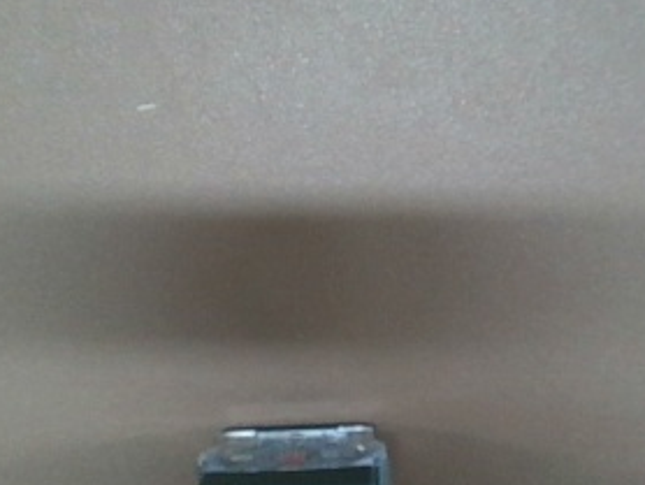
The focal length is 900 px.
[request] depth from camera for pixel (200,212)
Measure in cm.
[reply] 18.8
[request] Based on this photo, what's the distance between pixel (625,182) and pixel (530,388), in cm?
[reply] 4.8
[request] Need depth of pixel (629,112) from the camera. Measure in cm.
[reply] 18.3
